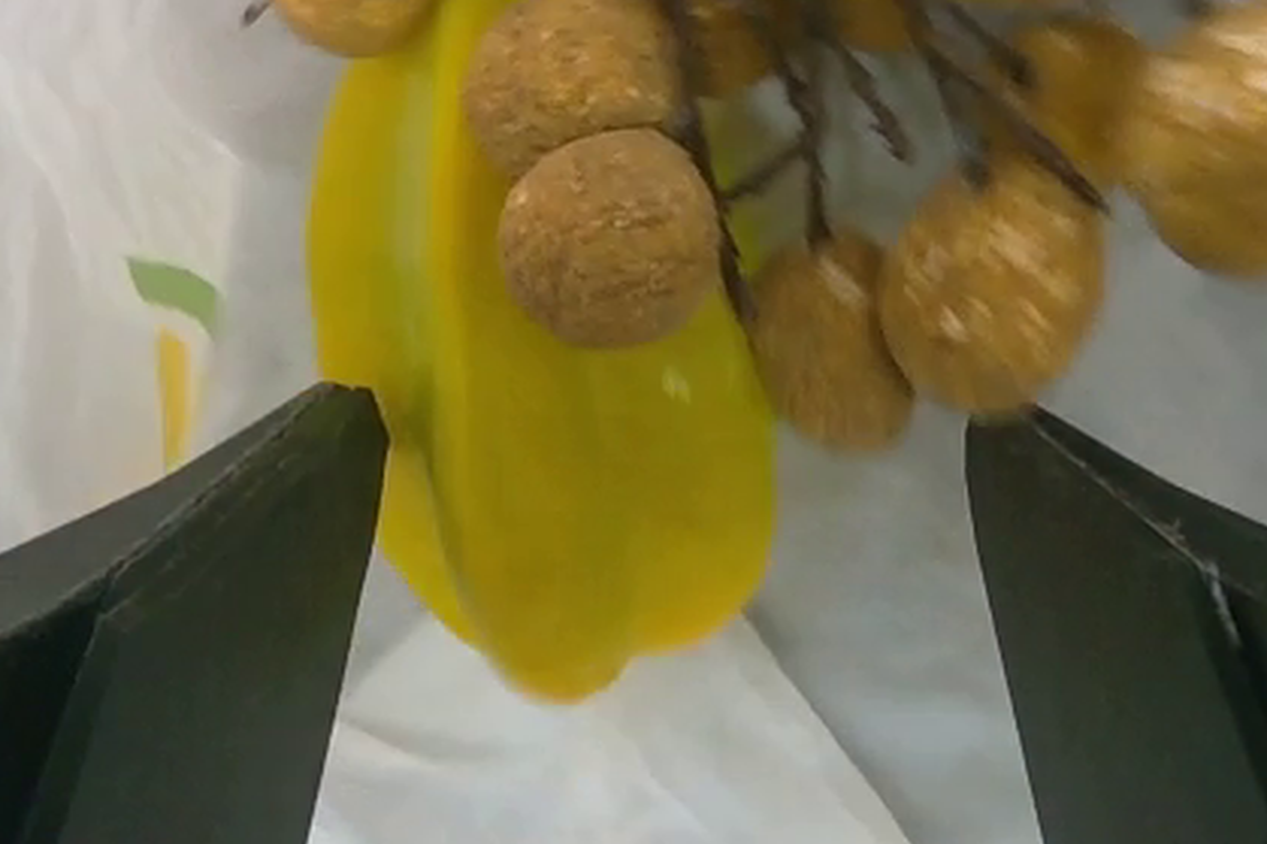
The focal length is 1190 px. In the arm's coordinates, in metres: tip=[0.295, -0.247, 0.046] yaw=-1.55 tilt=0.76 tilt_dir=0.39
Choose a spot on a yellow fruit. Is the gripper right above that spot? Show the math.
Yellow fruit: pixel (563, 512)
Where the gripper would land: (674, 421)
Error right in the image: about -0.008 m
Error up in the image: about -0.007 m
Image right, in the arm's axes = (cos(yaw), sin(yaw)) = (cos(-1.55), sin(-1.55)) = (0.021, -1.000)
Image up, in the arm's axes = (-sin(yaw), cos(yaw)) = (1.000, 0.021)
Move = error right * image right + error up * image up = -0.008 * (0.021, -1.000) + (-0.007) * (1.000, 0.021) = (-0.007, 0.008) m
Target = tip + move = (0.295, -0.247) + (-0.007, 0.008) = (0.288, -0.239) m
Length of the move = sqrt((-0.007)^2 + 0.008^2) = 0.011 m
Lined up (within 0.02 m)? 0.011 < 0.02, so yes
